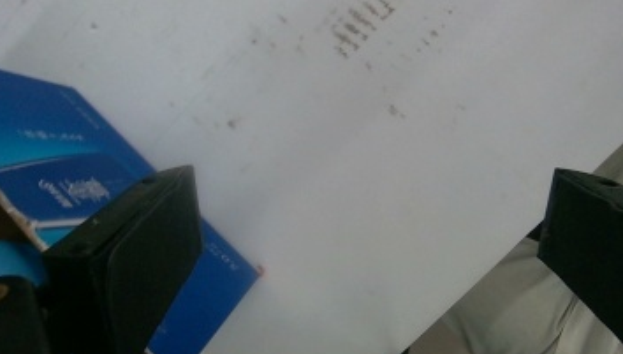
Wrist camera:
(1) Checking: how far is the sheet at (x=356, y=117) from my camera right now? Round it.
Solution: 33 cm
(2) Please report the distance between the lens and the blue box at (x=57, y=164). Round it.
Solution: 25 cm
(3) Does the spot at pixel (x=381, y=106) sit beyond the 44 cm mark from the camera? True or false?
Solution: false
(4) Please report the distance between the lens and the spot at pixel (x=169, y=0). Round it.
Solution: 34 cm
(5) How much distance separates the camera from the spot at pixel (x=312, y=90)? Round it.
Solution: 34 cm
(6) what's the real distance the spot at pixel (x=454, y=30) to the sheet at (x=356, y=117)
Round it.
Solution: 11 cm
